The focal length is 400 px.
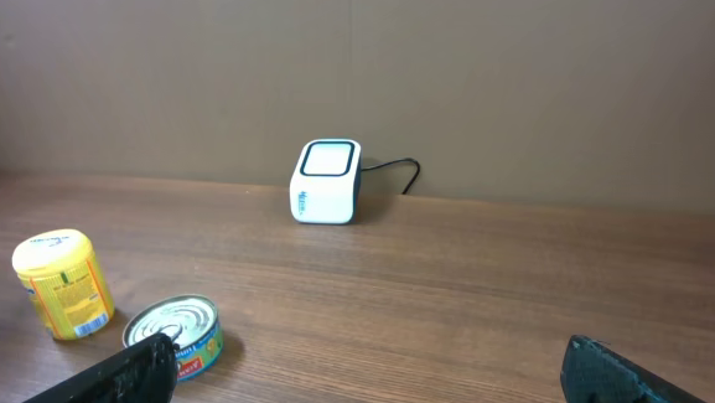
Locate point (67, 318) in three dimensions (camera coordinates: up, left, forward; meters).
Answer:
(-0.103, 0.257, 0.360)

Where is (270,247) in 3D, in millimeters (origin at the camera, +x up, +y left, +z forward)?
(-58, 109, 511)

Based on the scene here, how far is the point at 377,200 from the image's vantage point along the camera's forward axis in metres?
0.63

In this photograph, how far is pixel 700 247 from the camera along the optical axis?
460 millimetres

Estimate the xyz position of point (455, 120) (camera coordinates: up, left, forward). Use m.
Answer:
(0.120, -0.146, 0.594)

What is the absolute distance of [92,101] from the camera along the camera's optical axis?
0.76 metres

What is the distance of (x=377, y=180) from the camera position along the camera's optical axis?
2.191 feet

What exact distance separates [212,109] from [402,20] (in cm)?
35.4

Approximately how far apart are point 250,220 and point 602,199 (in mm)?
517

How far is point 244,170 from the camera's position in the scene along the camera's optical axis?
2.395ft

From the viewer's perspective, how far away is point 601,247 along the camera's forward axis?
0.47 meters

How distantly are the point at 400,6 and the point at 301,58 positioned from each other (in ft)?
0.55

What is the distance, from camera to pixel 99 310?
378 mm

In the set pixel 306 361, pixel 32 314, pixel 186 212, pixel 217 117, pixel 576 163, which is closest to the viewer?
pixel 306 361

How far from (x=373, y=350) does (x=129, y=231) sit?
0.42m

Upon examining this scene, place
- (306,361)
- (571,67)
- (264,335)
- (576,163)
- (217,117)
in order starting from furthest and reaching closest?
(217,117), (576,163), (571,67), (264,335), (306,361)

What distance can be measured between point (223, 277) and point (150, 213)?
9.82 inches

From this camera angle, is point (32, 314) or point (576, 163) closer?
point (32, 314)

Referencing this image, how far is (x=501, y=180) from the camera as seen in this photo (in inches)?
24.04

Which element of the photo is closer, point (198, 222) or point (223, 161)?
point (198, 222)

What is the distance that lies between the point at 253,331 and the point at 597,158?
0.51m

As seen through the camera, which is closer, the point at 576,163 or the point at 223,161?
the point at 576,163

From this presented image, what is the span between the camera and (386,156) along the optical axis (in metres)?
0.65
